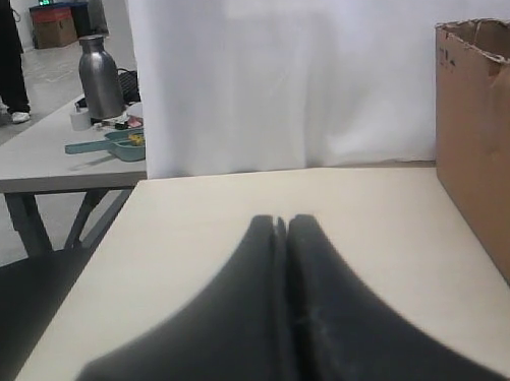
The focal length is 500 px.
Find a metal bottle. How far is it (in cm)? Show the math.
Location: (99, 71)
Edges: (90, 35), (108, 118)
Apparent size = √((108 - 90)² + (118 - 35)²) = 85 px
Physical size ≈ 17.8 cm
Depth = focal length × physical size / apparent size = 500 × 17.8 / 85 = 104.7 cm
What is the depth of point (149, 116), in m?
0.680
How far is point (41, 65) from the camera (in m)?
4.707
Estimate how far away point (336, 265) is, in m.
0.093
